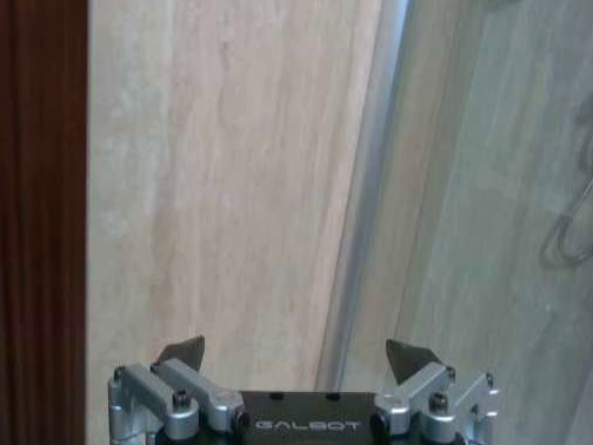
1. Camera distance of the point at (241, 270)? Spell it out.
five hundred two millimetres
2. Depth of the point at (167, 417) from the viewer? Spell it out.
one hundred twenty-six millimetres
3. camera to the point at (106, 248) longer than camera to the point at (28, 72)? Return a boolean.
true
